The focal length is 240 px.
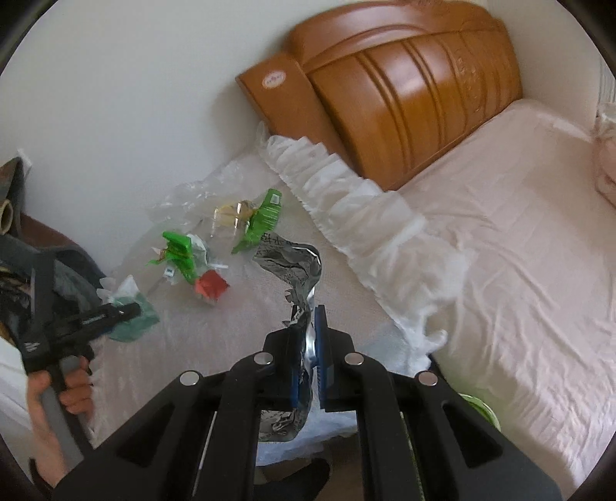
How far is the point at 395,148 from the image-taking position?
0.601 metres

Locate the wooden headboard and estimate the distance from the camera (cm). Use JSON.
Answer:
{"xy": [404, 96], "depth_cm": 51.9}

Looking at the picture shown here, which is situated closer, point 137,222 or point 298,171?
point 298,171

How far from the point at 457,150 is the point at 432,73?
11.91 inches

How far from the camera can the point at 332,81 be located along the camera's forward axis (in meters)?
0.463

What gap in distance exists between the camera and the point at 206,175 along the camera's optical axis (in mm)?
606

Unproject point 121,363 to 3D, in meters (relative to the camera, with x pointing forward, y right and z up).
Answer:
(0.333, -0.377, -0.222)

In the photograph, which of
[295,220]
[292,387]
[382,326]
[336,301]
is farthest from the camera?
[295,220]

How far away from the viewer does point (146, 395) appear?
26.9cm

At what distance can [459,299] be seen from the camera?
0.459 m

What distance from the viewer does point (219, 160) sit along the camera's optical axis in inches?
23.49

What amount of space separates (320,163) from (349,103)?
0.869ft

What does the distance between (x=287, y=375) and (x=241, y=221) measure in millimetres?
291

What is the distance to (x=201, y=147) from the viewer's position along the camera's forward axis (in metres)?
0.550

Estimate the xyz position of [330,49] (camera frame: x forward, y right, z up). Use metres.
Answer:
(0.426, 0.056, 0.508)

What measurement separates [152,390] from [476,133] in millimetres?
1238

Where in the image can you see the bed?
(520, 251)

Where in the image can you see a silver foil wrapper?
(297, 266)

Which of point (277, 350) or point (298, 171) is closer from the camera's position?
point (277, 350)

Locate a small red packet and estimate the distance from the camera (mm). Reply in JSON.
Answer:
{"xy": [210, 287], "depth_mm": 300}

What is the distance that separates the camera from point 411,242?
0.748ft
